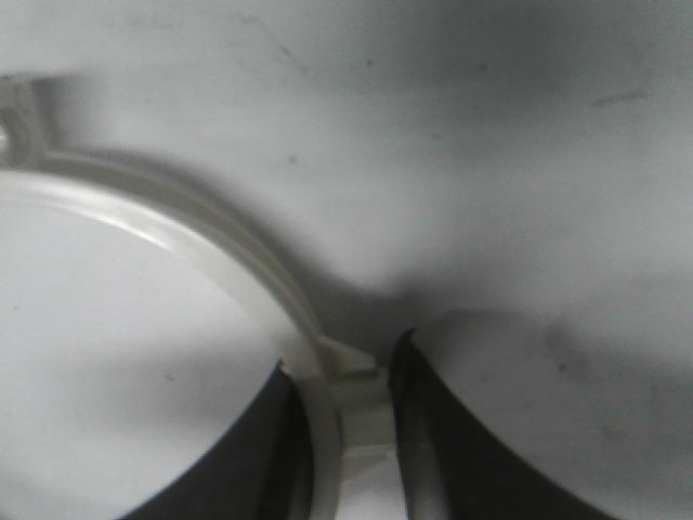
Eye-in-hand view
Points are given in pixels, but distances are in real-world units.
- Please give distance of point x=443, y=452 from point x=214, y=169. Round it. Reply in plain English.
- Measured point to point, point x=443, y=452 and point x=214, y=169 are 0.07 metres apart.
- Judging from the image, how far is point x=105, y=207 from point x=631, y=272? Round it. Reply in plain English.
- Going straight from point x=105, y=207 to point x=631, y=272 covers 0.11 metres.
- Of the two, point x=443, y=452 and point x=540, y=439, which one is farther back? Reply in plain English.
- Of point x=443, y=452 and point x=540, y=439, the more distant from the viewpoint is point x=540, y=439.
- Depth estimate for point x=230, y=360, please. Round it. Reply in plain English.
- The z-distance from the camera to point x=230, y=360 is 0.13 metres.
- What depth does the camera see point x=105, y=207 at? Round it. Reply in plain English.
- The image puts point x=105, y=207 at a depth of 0.10 metres.
